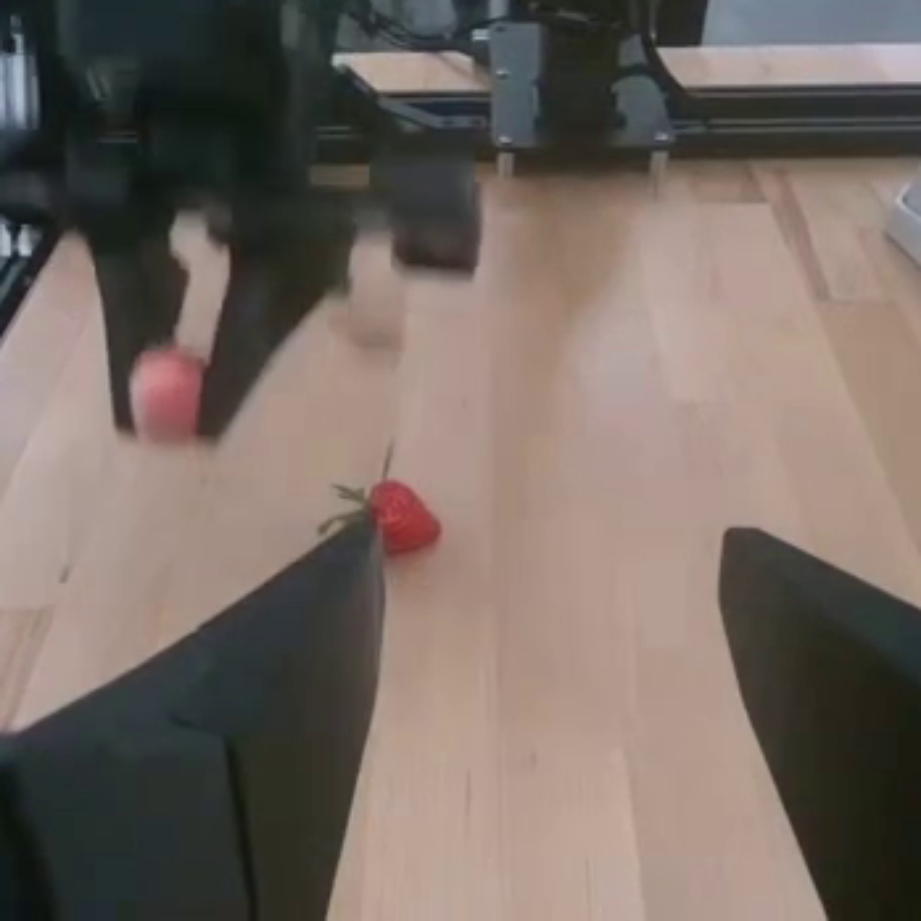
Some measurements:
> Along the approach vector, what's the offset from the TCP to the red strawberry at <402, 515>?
around 0.237 metres
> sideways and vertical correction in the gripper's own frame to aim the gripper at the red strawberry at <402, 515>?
0.042 metres left / 0.101 metres down
